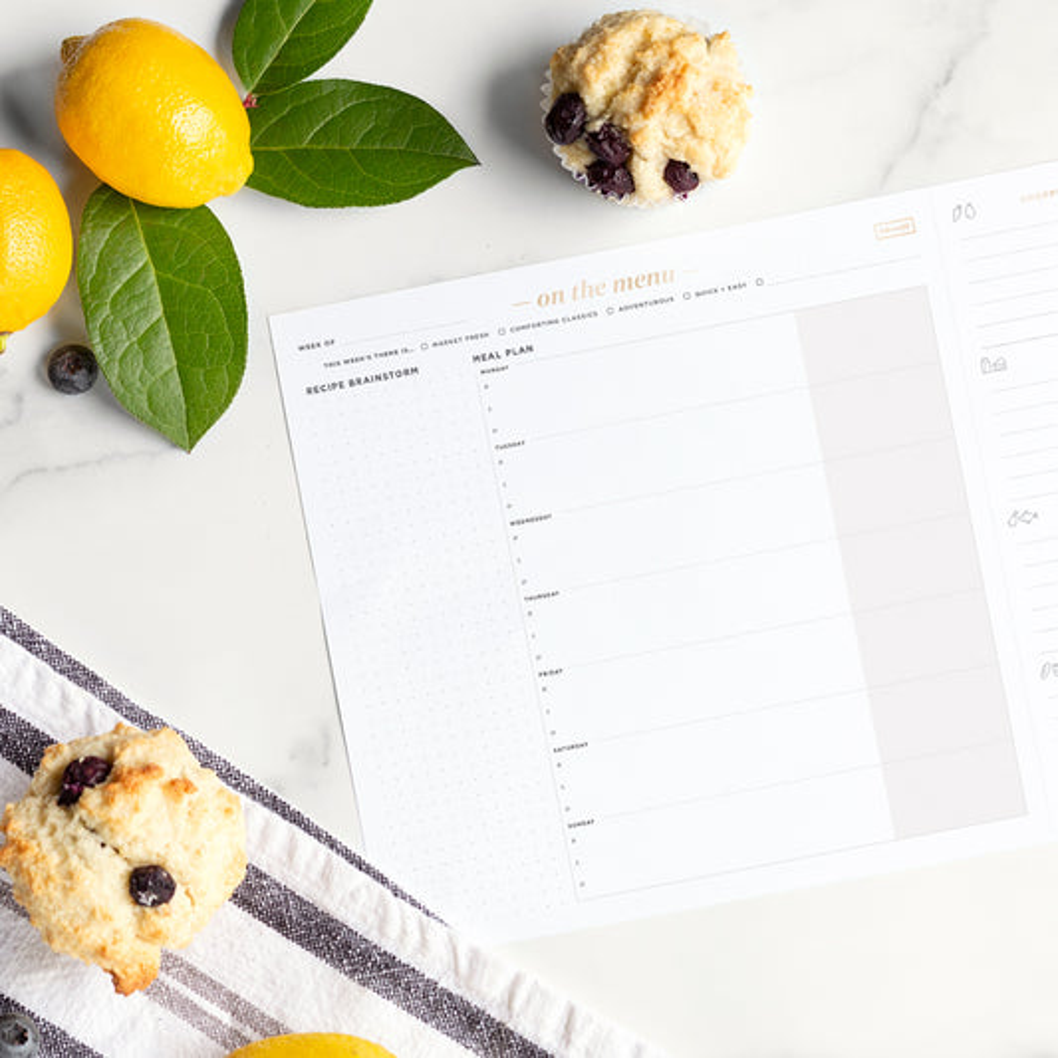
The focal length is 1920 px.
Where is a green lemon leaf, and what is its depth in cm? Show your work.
Pixel: (163, 310)
Edges: (110, 187), (199, 439)
Size in the image = √((199 - 110)² + (439 - 187)²) = 267 px
Actual size ≈ 9.1 cm
Depth = focal length × actual size / size in the image = 1920 × 9.1 / 267 = 65.4 cm
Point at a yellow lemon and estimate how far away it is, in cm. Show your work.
Pixel: (153, 114)
Edges: (64, 42), (239, 187)
Size in the image = √((239 - 64)² + (187 - 42)²) = 227 px
Actual size ≈ 7.3 cm
Depth = focal length × actual size / size in the image = 1920 × 7.3 / 227 = 61.7 cm
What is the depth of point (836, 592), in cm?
67.0
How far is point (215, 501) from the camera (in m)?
0.667
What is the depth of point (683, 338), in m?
0.668
